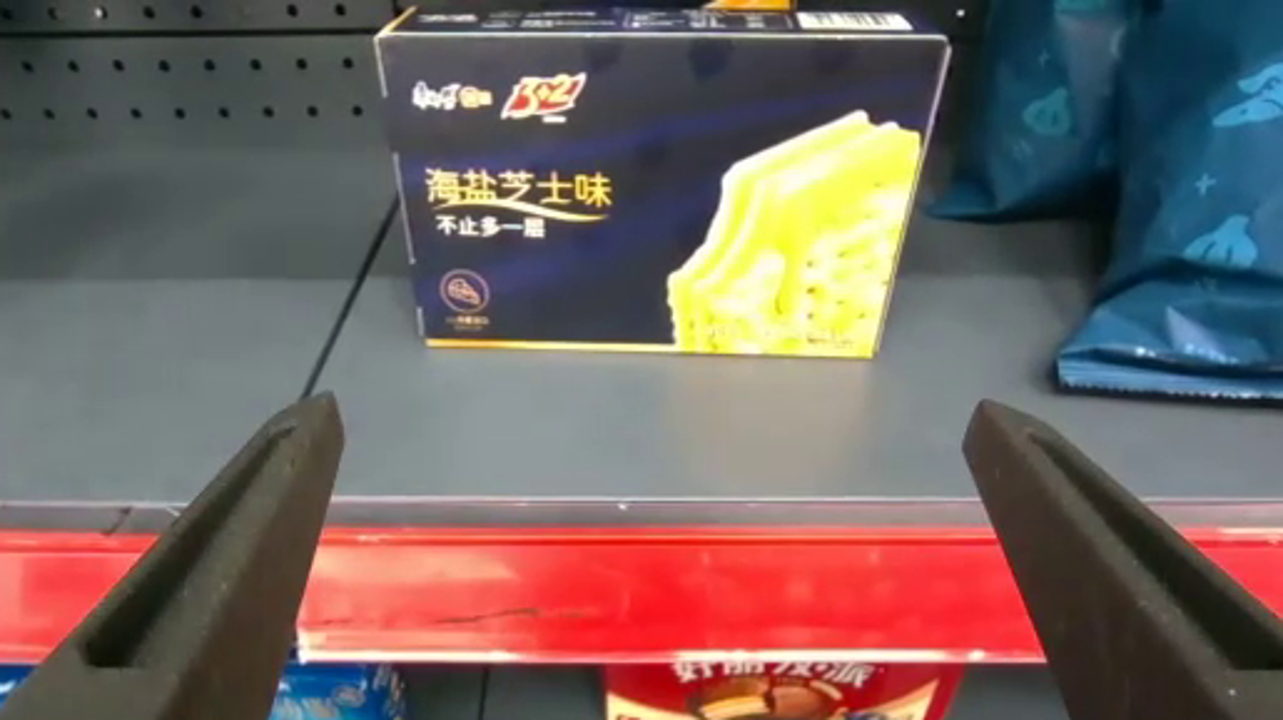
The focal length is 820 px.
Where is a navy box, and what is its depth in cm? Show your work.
Location: (666, 185)
Edges: (393, 170), (919, 185)
Apparent span = √((919 − 393)² + (185 − 170)²) = 526 px
Actual span ≈ 18.4 cm
Depth = focal length × actual span ÷ apparent span = 820 × 18.4 ÷ 526 = 28.7 cm
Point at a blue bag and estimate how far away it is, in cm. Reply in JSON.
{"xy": [1229, 185], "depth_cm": 27.0}
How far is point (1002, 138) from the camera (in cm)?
40.5
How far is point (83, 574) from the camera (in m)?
0.23
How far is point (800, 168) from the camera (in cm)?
28.2
